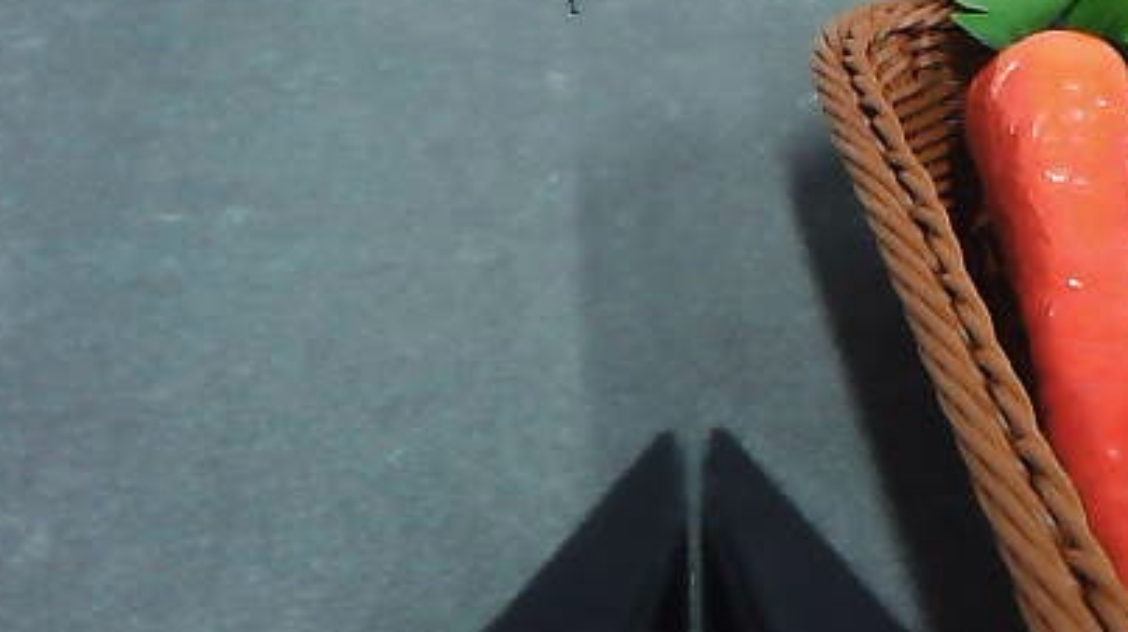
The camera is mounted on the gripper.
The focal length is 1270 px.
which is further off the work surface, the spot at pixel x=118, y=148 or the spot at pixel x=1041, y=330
The spot at pixel x=1041, y=330 is higher.
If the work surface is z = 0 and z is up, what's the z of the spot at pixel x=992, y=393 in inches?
Its height is 2.6 inches.
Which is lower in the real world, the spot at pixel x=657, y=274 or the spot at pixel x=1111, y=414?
It's the spot at pixel x=657, y=274.
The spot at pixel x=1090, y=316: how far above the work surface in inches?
Its height is 1.7 inches.
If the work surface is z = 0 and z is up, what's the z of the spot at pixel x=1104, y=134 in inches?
It's 2.4 inches up.
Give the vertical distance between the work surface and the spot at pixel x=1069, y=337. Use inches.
Its height is 1.6 inches.
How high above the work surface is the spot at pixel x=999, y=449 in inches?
Its height is 2.6 inches.
